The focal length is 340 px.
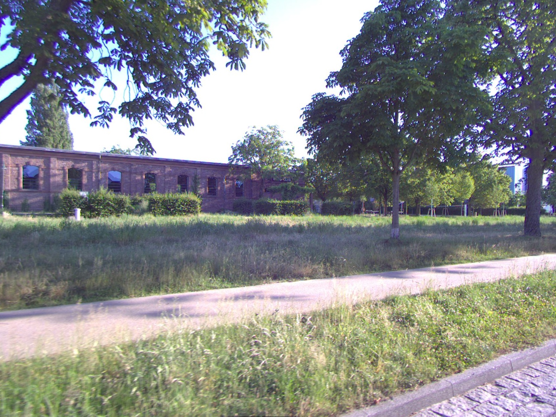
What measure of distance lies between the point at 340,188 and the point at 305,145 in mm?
43414

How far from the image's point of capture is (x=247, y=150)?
47.7 metres

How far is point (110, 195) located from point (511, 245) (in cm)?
2731

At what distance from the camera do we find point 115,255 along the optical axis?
6116 millimetres

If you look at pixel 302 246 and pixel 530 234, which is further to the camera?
pixel 530 234

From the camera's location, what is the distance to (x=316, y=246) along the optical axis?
314 inches

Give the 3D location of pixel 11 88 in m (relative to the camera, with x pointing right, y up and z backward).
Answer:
(-4.77, 2.06, -5.96)

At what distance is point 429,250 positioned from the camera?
9739 mm

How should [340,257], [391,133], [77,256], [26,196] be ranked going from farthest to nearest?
1. [26,196]
2. [391,133]
3. [340,257]
4. [77,256]

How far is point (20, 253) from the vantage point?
18.6 feet

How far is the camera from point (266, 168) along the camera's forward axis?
148 ft

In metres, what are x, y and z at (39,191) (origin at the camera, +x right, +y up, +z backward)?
(-26.48, 1.78, -36.99)

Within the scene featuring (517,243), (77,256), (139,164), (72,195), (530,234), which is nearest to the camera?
(77,256)

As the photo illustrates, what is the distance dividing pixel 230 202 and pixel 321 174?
17.1m

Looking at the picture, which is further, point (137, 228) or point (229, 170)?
point (229, 170)

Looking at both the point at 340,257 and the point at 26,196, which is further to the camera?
the point at 26,196

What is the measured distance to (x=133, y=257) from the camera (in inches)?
240

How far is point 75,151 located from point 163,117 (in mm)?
35603

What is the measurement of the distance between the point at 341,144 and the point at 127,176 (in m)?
36.9

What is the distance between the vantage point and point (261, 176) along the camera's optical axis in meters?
49.0

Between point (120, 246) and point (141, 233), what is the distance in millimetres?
2459

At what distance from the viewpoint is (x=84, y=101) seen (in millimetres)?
6406

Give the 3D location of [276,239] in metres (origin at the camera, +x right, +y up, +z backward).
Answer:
(-0.05, -0.77, -8.66)
